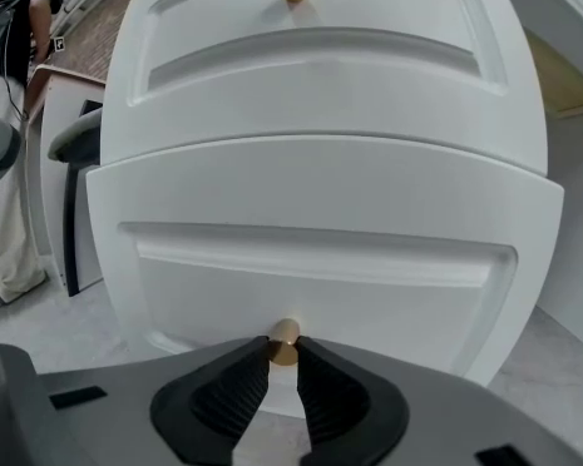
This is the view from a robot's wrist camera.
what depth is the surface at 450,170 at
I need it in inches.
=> About 3.5 in.
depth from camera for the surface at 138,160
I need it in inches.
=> About 4.8 in.
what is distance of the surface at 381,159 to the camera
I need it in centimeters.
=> About 9.7 cm.
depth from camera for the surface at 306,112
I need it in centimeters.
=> About 9.7 cm.
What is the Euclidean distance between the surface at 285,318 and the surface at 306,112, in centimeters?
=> About 13.5 cm.
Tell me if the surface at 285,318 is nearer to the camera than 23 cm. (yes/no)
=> Yes.
